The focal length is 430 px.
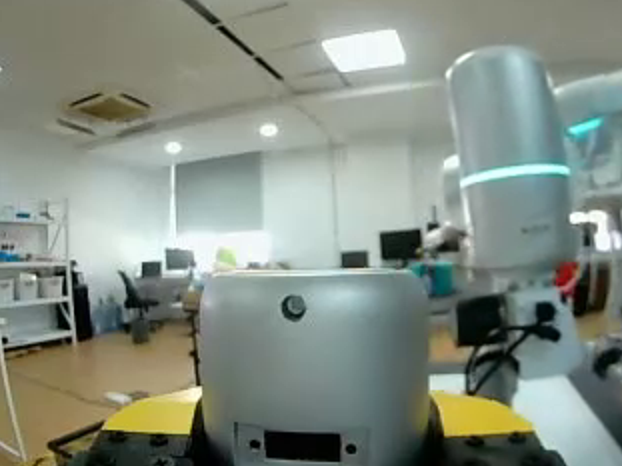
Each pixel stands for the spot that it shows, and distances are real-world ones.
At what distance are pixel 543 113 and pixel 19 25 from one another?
3.23m

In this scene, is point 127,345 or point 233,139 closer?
point 127,345

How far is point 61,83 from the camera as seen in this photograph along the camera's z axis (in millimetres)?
3214

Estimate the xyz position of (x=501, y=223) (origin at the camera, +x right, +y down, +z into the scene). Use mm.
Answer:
(148, -7, 308)

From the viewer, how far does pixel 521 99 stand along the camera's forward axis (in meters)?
0.30

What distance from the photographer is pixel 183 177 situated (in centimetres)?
568.6

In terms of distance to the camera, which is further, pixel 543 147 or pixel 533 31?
pixel 533 31

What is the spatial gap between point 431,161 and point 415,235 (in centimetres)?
92.7

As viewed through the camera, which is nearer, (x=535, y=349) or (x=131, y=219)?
(x=535, y=349)

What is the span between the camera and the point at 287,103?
167.72 inches

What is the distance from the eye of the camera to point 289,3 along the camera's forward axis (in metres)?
2.56

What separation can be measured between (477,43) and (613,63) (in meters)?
1.60

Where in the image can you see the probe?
(317, 461)

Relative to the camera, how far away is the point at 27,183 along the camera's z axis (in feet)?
13.74

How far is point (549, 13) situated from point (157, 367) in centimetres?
446.0

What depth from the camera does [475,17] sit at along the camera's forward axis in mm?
2718

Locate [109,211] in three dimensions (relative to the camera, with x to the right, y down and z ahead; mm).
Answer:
(-2681, -268, 5177)

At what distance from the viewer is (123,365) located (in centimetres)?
356.2
